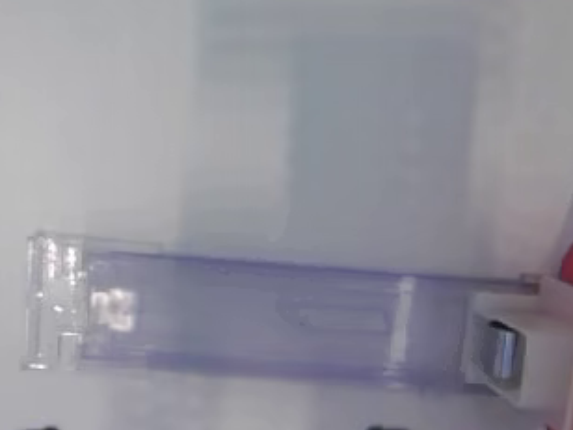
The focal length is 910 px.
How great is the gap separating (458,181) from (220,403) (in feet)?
0.309

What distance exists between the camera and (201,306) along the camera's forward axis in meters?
0.262

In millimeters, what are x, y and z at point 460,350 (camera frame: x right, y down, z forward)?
(51, 40, 272)

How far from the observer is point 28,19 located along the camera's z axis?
9.76 inches

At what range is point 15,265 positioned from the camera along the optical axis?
25.5 centimetres

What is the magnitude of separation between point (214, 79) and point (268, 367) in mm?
85

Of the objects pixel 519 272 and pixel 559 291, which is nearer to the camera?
pixel 559 291

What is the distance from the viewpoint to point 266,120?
0.848ft

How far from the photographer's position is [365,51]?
259 millimetres

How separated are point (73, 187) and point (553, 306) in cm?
13.5

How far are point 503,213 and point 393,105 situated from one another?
0.045m

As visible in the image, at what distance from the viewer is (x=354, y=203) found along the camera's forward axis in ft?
0.865

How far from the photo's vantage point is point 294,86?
0.258 m

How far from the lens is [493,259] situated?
0.270 m

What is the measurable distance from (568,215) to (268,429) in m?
0.106

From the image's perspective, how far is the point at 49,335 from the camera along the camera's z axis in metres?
0.259

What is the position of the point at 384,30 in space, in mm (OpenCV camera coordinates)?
(27, -51, 259)

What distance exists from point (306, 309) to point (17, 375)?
8.6 cm

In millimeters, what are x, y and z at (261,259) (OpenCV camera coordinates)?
(-7, 13, 263)
